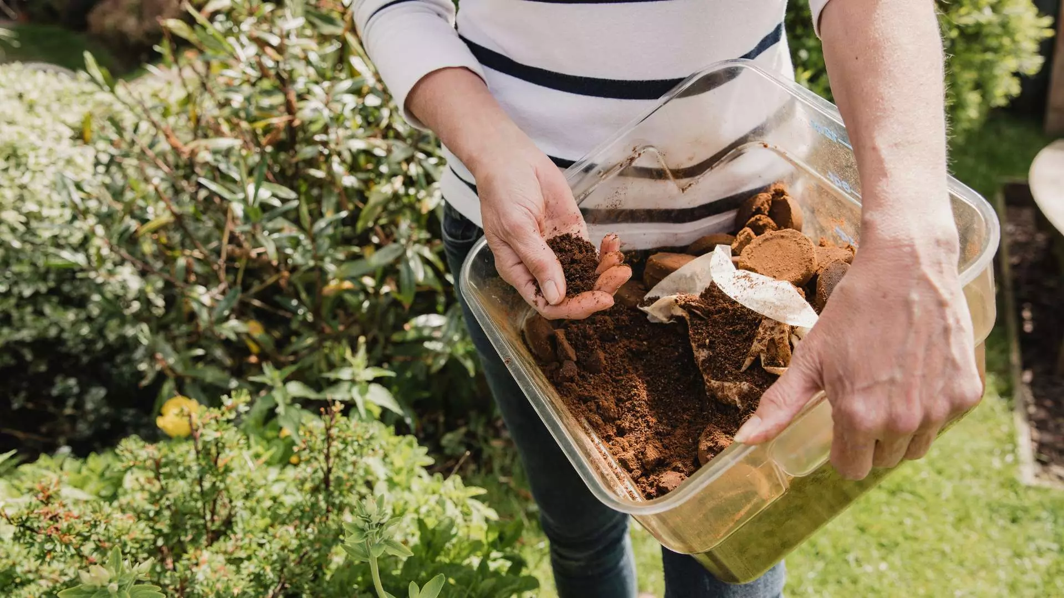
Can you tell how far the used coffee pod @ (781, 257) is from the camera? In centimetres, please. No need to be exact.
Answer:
~72 centimetres.
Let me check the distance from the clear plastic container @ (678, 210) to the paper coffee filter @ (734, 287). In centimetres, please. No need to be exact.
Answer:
~14 centimetres.
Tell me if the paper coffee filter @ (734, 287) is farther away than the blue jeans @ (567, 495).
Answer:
Nope.
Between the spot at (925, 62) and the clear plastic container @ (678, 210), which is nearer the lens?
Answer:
The spot at (925, 62).
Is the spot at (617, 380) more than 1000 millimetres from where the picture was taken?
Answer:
Nope.
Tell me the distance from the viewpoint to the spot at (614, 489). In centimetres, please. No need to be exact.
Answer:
~68 centimetres.
